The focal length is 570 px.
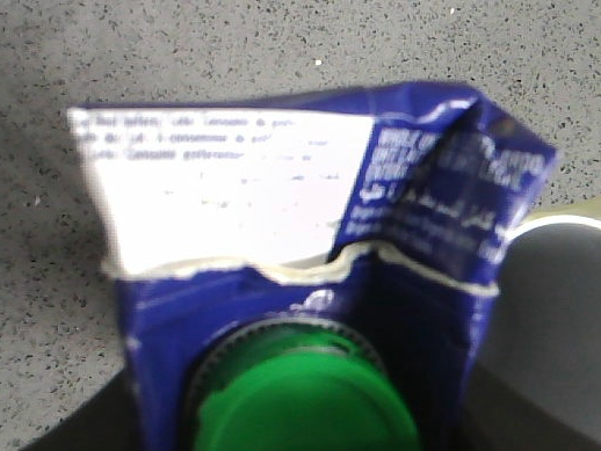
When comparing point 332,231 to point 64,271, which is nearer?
point 332,231

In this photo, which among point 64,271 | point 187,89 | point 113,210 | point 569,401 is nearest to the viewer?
point 113,210

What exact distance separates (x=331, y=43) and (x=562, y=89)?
137mm

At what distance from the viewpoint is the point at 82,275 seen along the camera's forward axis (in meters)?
0.274

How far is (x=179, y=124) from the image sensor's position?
0.061 meters

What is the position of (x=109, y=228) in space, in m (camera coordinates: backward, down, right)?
(-0.063, 0.000, -0.021)

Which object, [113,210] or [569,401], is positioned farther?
[569,401]

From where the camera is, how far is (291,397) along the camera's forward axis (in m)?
0.074

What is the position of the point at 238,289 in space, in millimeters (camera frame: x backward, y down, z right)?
(-76, 8, -8)

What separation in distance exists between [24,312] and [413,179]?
24.0 cm

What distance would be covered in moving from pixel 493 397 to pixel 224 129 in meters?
0.052

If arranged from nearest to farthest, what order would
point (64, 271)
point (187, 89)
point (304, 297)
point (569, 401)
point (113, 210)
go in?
point (113, 210)
point (304, 297)
point (569, 401)
point (64, 271)
point (187, 89)

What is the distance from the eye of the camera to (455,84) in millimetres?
75

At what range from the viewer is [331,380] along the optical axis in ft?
0.245

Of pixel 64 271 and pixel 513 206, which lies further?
pixel 64 271

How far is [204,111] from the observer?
6.2 cm

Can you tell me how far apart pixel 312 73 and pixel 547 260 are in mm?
153

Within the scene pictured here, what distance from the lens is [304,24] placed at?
1.012 feet

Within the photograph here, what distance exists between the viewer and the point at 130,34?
291 millimetres

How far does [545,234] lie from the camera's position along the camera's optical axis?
0.737ft

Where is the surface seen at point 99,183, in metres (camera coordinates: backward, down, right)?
(-0.061, -0.004, -0.021)

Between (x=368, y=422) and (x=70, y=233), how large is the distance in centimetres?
23.3
